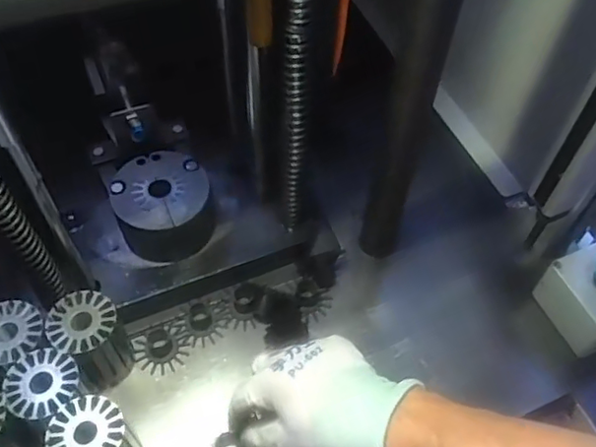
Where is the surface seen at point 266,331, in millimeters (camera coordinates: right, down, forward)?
(-29, 100, 563)

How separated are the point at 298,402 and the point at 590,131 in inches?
11.80

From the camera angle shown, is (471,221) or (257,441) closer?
(257,441)

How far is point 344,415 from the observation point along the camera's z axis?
0.396 m

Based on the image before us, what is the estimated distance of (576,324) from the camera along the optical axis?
0.536 m

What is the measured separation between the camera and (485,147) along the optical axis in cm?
70.1

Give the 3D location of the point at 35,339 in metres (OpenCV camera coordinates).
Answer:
(-0.203, 0.090, 0.474)

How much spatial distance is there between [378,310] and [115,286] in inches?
9.80

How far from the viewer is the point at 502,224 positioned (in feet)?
2.084

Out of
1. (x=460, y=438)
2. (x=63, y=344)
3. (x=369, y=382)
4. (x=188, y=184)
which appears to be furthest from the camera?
(x=188, y=184)

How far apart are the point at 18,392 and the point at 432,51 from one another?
1.268 ft

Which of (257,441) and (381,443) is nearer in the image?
(381,443)

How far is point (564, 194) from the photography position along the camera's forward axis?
51.9cm

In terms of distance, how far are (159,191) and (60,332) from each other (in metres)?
0.144

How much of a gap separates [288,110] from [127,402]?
28.4cm

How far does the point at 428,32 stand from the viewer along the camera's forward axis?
1.314ft

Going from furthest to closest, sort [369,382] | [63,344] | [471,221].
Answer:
[471,221] > [63,344] > [369,382]

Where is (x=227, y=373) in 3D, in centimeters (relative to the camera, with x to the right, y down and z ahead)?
(-6.3, 13.4, 54.3)

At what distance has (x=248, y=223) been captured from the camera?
59.1 centimetres

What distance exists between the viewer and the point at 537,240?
0.614 meters

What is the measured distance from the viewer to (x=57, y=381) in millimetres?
454

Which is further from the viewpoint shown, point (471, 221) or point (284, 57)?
point (471, 221)

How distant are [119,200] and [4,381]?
17.1 centimetres
